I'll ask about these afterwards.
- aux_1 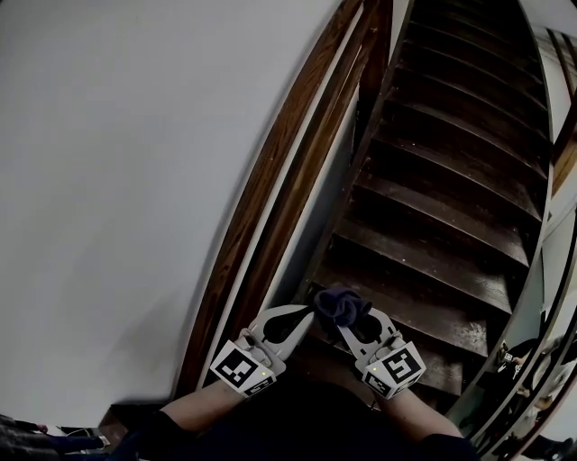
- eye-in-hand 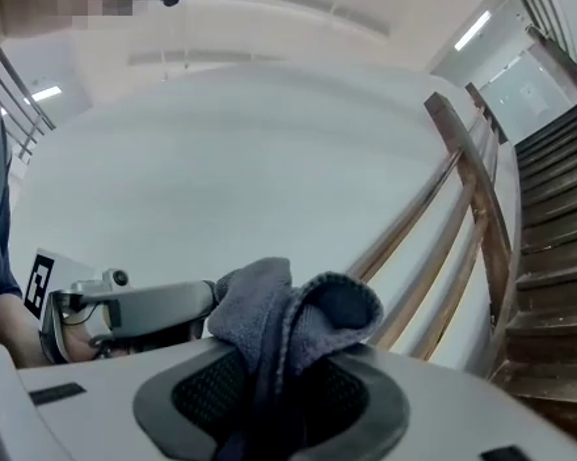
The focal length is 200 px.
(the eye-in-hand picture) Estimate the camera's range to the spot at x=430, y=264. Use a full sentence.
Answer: From the look of it, the spot at x=430, y=264 is 0.588 m from the camera.
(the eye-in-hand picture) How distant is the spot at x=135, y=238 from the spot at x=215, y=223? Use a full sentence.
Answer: The spot at x=215, y=223 and the spot at x=135, y=238 are 0.218 m apart.
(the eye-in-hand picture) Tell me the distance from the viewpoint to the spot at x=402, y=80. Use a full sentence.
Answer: The spot at x=402, y=80 has a depth from the camera of 1.156 m.
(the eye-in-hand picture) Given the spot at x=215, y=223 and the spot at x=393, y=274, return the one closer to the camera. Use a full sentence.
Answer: Of the spot at x=215, y=223 and the spot at x=393, y=274, the shallower in depth is the spot at x=215, y=223.
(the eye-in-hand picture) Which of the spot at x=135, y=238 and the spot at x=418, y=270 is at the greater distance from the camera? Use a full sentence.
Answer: Between the spot at x=135, y=238 and the spot at x=418, y=270, the object deeper in the scene is the spot at x=418, y=270.
